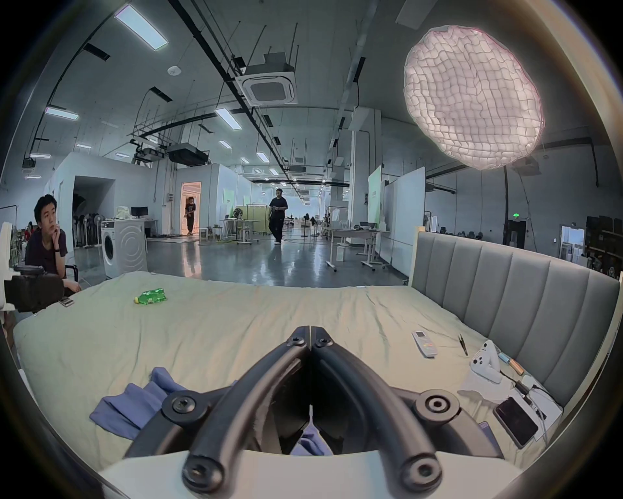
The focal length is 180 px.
Answer this for the image: point (196,161) closer to the camera than point (464,338)? (yes/no) no
Looking at this photo, what's the depth of point (231,156), in feet? Digits only. 22.3
How far does point (408,382) lie from the point of view of this shot, in feet? Digits only. 1.1
Can you tell how far point (332,119) is from the camera, in feet? Digits only. 18.8
For point (187,152) and point (244,273), whose distance to the camera is larger? point (187,152)
